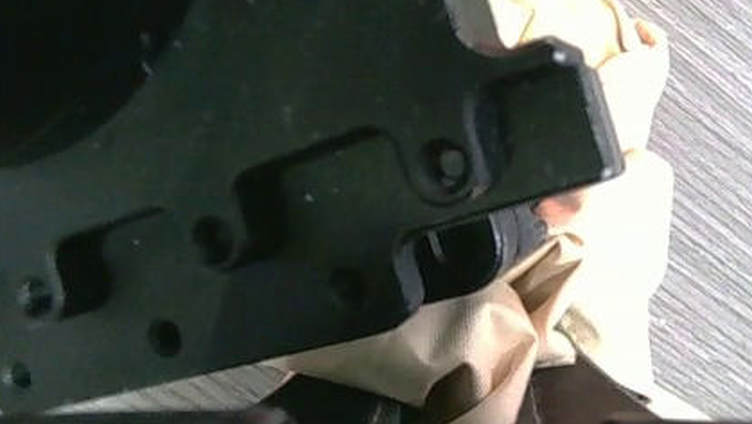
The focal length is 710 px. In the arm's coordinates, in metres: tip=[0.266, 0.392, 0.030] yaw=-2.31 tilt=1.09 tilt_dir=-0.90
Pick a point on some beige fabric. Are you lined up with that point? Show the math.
Beige fabric: at (462, 358)
Where the gripper would land if it went straight down: (465, 294)
Offset right in the picture ≈ -0.017 m
Offset up in the picture ≈ -0.013 m
Picture right, in the arm's axes = (cos(yaw), sin(yaw)) = (cos(-2.31), sin(-2.31)) = (-0.674, -0.739)
Picture up, in the arm's axes = (-sin(yaw), cos(yaw)) = (0.739, -0.674)
Move = offset right × picture right + offset up × picture up = -0.017 × (-0.674, -0.739) + (-0.013) × (0.739, -0.674) = (0.002, 0.021) m
Target = tip + move = (0.266, 0.392) + (0.002, 0.021) = (0.268, 0.413) m
Length of the move = √(0.002² + 0.021²) = 0.021 m
Lined up (within 0.02 m)? 0.021 ≥ 0.02, so no
